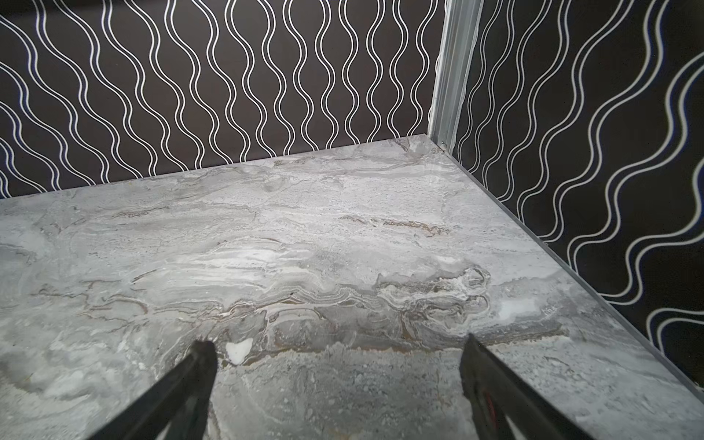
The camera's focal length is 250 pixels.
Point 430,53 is 11.6 cm above the countertop.
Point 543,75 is 11.5 cm above the countertop.
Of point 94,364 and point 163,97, point 94,364 is lower.
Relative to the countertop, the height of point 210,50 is 15.2 cm.
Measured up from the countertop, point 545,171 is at 2.7 cm.
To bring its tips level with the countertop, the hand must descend 9.6 cm.
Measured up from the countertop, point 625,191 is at 5.2 cm.
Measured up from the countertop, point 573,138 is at 7.1 cm.
